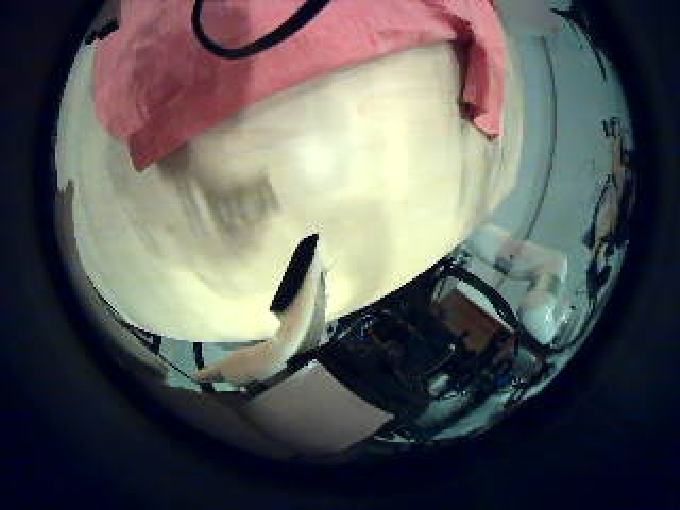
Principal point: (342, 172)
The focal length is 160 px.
What's the distance from my viewpoint to the point at (307, 35)? Round it. Say it as you would aloud. -> Seven centimetres
how far apart the point at (262, 224) and the point at (266, 109)
Round it. Say it as you would aloud. -> Seven centimetres
Looking at this photo, what's the depth of the point at (409, 117)? Round it. Say it as you would aloud. -> Thirteen centimetres
Estimate the depth separation of the point at (449, 234) relative to the point at (266, 109). Round it. Say it as you would aloud. -> Thirteen centimetres
Estimate how far from the lens the point at (464, 117) is. Round it. Say it as you would aloud. -> Sixteen centimetres
Distance of the point at (262, 224) from the lens? Round it. Say it as you would aloud. -> Ten centimetres
